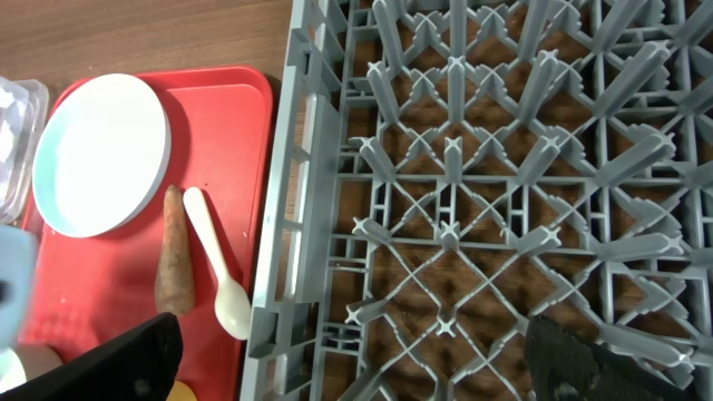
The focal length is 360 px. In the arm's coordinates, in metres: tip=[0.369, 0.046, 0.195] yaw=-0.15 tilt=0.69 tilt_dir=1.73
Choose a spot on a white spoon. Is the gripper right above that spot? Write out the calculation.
White spoon: pixel (231, 296)
Spot straight below the gripper: (416, 299)
Gap right in the picture: about -0.157 m
Gap up in the picture: about 0.000 m
Picture right, in the arm's axes = (cos(yaw), sin(yaw)) = (cos(-0.15), sin(-0.15)) = (0.989, -0.149)
Picture up, in the arm's axes = (-sin(yaw), cos(yaw)) = (0.149, 0.989)
Move = gap right * picture right + gap up * picture up = -0.157 * (0.989, -0.149) + 0.000 * (0.149, 0.989) = (-0.155, 0.023) m
Goal = tip + move = (0.369, 0.046) + (-0.155, 0.023) = (0.214, 0.069) m
Length of the move = sqrt((-0.155)^2 + 0.023^2) = 0.157 m
Lined up (within 0.02 m)? 0.157 >= 0.02, so no
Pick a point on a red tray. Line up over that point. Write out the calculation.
Red tray: pixel (93, 301)
Spot straight below the gripper: (416, 299)
Gap right in the picture: about -0.332 m
Gap up in the picture: about -0.008 m
Picture right, in the arm's axes = (cos(yaw), sin(yaw)) = (cos(-0.15), sin(-0.15)) = (0.989, -0.149)
Picture up, in the arm's axes = (-sin(yaw), cos(yaw)) = (0.149, 0.989)
Move = gap right * picture right + gap up * picture up = -0.332 * (0.989, -0.149) + (-0.008) * (0.149, 0.989) = (-0.330, 0.042) m
Goal = tip + move = (0.369, 0.046) + (-0.330, 0.042) = (0.039, 0.088) m
Length of the move = sqrt((-0.330)^2 + 0.042^2) = 0.333 m
Lined up before moving (within 0.02 m)? 0.333 >= 0.02, so no
